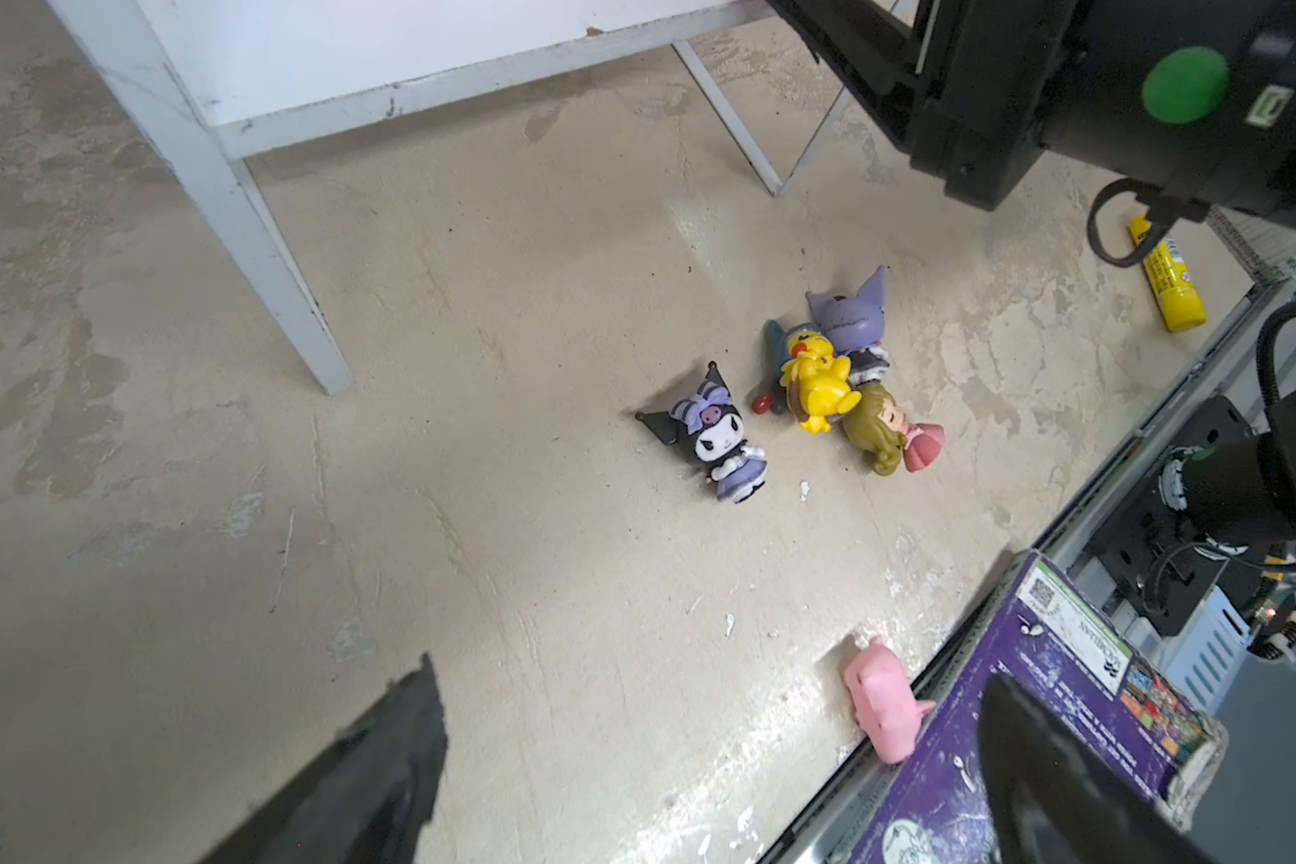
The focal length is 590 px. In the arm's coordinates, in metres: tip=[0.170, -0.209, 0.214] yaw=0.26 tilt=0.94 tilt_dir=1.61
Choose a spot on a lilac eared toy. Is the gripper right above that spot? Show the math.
Lilac eared toy: at (702, 426)
Going straight down, the gripper lands at: (577, 685)
Offset right in the image ≈ 0.047 m
Offset up in the image ≈ 0.107 m
Image right, in the arm's axes = (cos(yaw), sin(yaw)) = (cos(0.26), sin(0.26)) = (0.966, 0.257)
Image up, in the arm's axes = (-sin(yaw), cos(yaw)) = (-0.257, 0.966)
Move = offset right · image right + offset up · image up = 0.047 · (0.966, 0.257) + 0.107 · (-0.257, 0.966) = (0.018, 0.115) m
Target = tip + move = (0.170, -0.209) + (0.018, 0.115) = (0.188, -0.094) m
Length of the move = √(0.018² + 0.115²) = 0.116 m
Lined up (within 0.02 m)? 0.116 ≥ 0.02, so no
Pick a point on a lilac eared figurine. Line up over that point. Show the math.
Lilac eared figurine: at (848, 316)
Going straight down, the gripper lands at: (577, 685)
Offset right in the image ≈ 0.137 m
Offset up in the image ≈ 0.180 m
Image right, in the arm's axes = (cos(yaw), sin(yaw)) = (cos(0.26), sin(0.26)) = (0.966, 0.257)
Image up, in the arm's axes = (-sin(yaw), cos(yaw)) = (-0.257, 0.966)
Move = offset right · image right + offset up · image up = 0.137 · (0.966, 0.257) + 0.180 · (-0.257, 0.966) = (0.086, 0.209) m
Target = tip + move = (0.170, -0.209) + (0.086, 0.209) = (0.256, 0.000) m
Length of the move = √(0.086² + 0.209²) = 0.226 m
Lined up before moving (within 0.02 m)? 0.226 ≥ 0.02, so no
